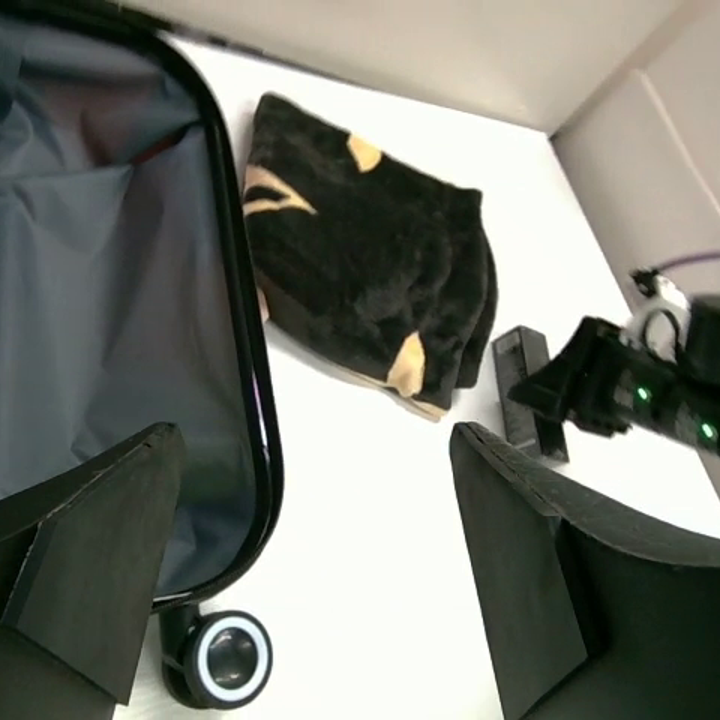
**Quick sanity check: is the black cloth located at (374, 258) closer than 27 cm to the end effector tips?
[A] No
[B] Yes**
[A] No

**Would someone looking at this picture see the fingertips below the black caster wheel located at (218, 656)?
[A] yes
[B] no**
[B] no

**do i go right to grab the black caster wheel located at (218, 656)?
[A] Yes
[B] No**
[B] No

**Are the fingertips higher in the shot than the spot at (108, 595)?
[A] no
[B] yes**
[B] yes

